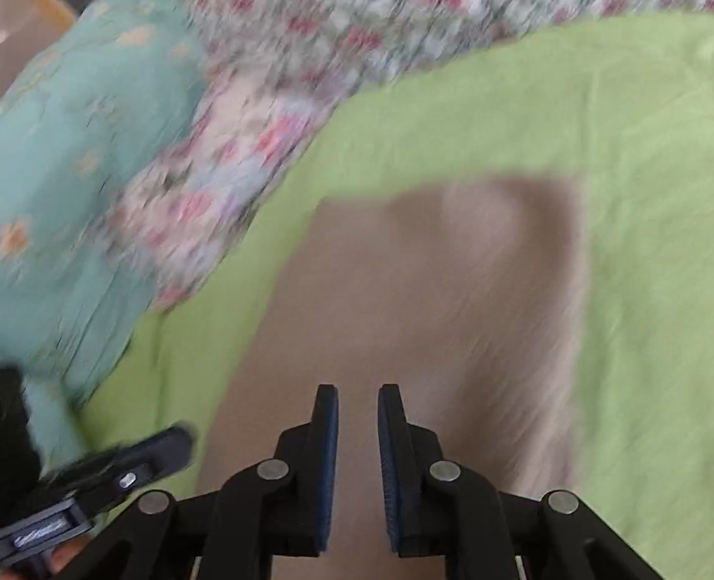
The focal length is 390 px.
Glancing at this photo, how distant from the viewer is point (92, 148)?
0.473m

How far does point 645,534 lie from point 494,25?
0.503 meters

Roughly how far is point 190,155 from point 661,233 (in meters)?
0.623

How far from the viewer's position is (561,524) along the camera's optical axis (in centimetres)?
5.7

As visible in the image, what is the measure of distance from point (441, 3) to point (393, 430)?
1.552 feet

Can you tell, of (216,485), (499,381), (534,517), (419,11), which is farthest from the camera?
(419,11)

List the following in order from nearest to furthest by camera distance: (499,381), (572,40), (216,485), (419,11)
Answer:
(499,381) → (216,485) → (572,40) → (419,11)

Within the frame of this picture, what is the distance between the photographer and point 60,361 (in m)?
0.454

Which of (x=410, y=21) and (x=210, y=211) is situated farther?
(x=210, y=211)

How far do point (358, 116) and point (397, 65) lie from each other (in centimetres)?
10.2

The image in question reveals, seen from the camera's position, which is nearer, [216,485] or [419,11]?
[216,485]

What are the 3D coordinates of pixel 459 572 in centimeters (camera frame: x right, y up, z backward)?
(1.7, -4.6, -5.0)

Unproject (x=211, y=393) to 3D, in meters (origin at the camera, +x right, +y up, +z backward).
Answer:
(-0.148, -0.105, -0.366)

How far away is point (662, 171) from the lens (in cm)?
19.8

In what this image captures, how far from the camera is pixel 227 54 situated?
1.902ft

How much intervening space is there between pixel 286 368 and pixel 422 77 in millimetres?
409

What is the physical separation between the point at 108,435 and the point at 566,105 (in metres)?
0.656

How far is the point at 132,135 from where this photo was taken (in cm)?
52.9

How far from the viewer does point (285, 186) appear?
0.529 meters

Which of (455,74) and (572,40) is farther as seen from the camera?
(455,74)

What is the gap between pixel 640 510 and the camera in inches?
4.58

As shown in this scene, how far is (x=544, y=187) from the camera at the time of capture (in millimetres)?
210

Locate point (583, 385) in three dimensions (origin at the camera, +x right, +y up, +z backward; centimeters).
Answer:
(11.3, -4.7, -16.5)
